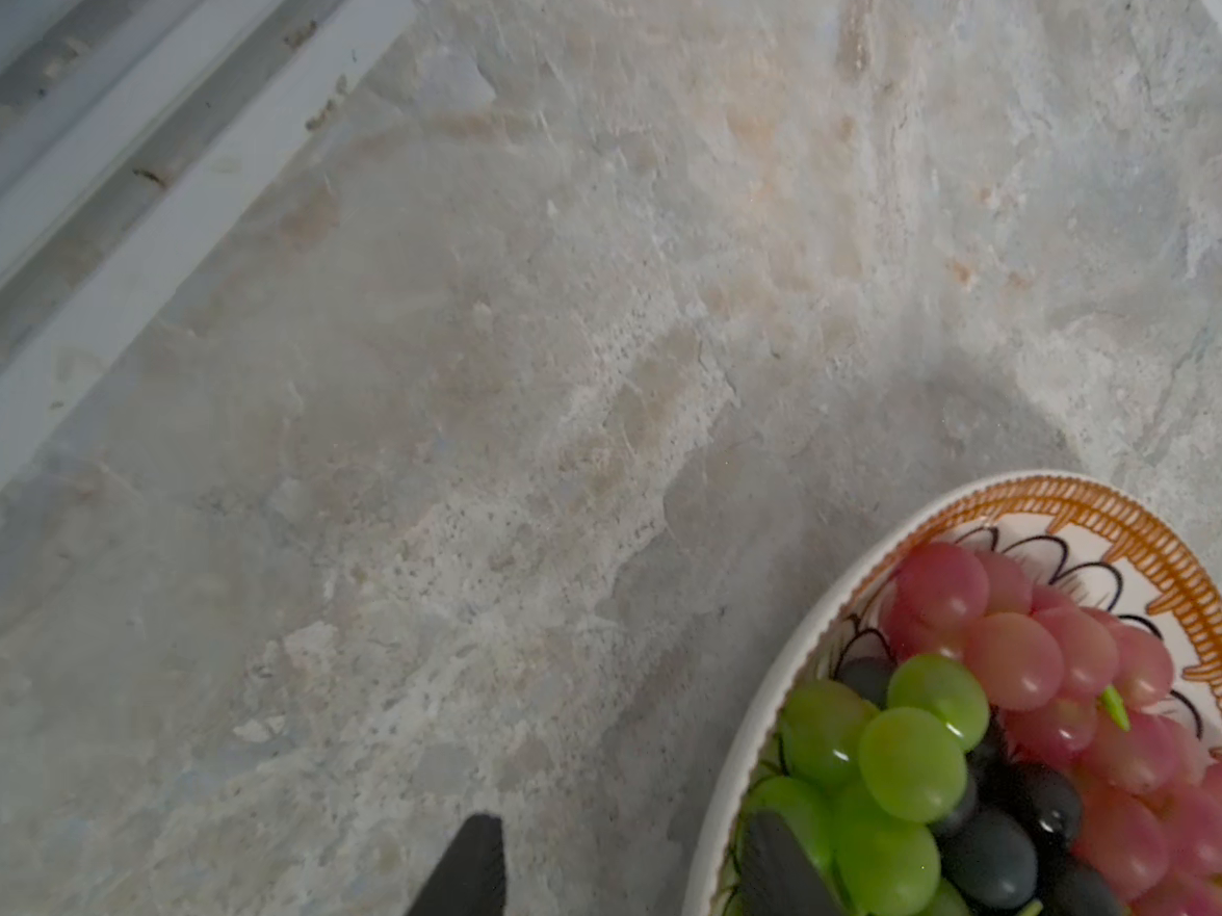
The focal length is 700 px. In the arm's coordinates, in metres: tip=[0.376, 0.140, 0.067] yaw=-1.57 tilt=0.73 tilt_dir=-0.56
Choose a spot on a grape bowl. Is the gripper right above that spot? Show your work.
Grape bowl: pixel (1200, 594)
Going straight down, the gripper lands at: (514, 737)
Offset right in the image ≈ 0.179 m
Offset up in the image ≈ 0.024 m
Image right, in the arm's axes = (cos(yaw), sin(yaw)) = (cos(-1.57), sin(-1.57)) = (0.001, -1.000)
Image up, in the arm's axes = (-sin(yaw), cos(yaw)) = (1.000, 0.001)
Move = offset right * image right + offset up * image up = 0.179 * (0.001, -1.000) + 0.024 * (1.000, 0.001) = (0.024, -0.179) m
Target = tip + move = (0.376, 0.140) + (0.024, -0.179) = (0.400, -0.039) m
Distance to move = sqrt(0.024^2 + (-0.179)^2) = 0.181 m
Lined up (within 0.02 m)? 0.181 >= 0.02, so no
